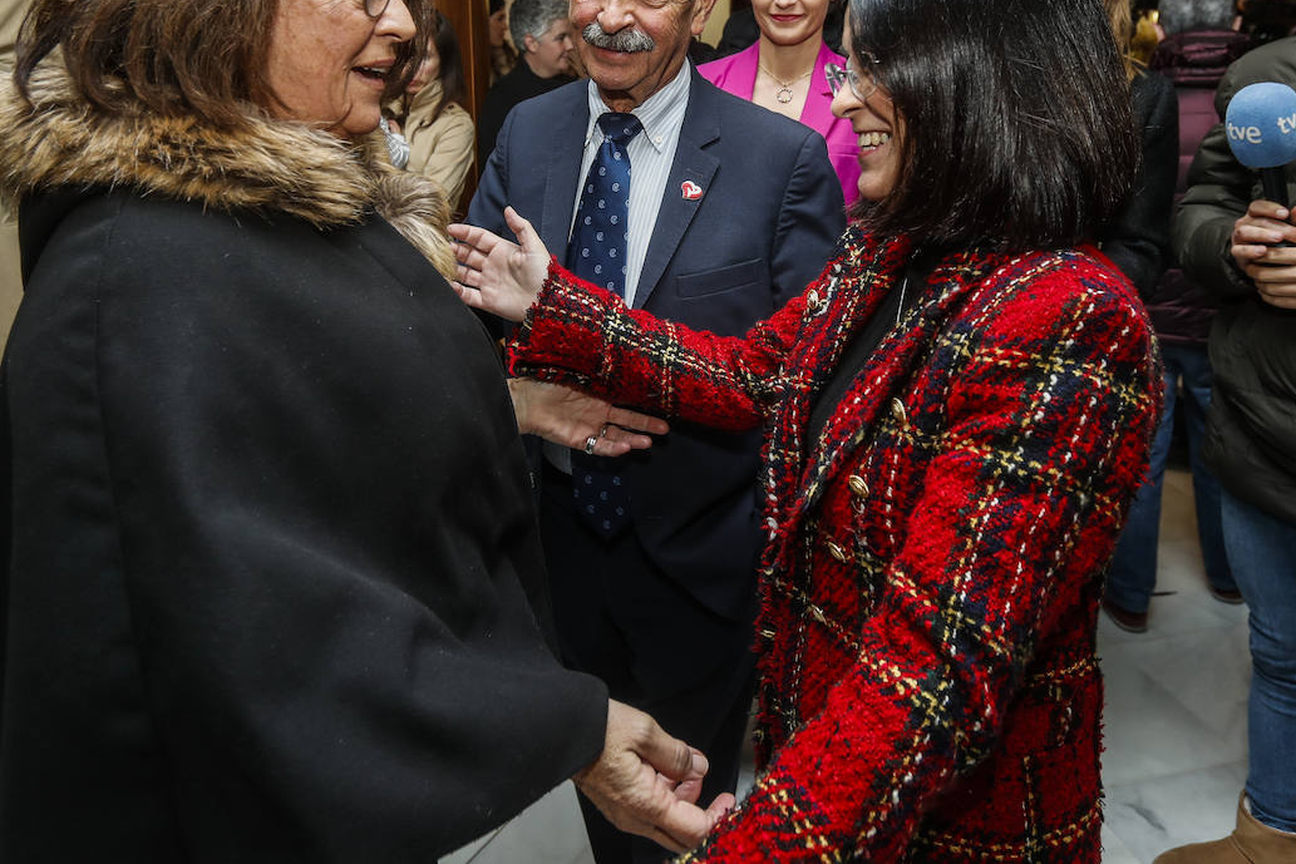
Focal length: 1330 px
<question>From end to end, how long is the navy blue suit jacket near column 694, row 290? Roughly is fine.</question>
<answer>0.7 metres, roughly.</answer>
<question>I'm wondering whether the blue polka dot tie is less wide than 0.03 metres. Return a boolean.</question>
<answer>false</answer>
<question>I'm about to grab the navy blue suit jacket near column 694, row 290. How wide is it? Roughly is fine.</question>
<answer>Best guess: 0.4 metres.</answer>
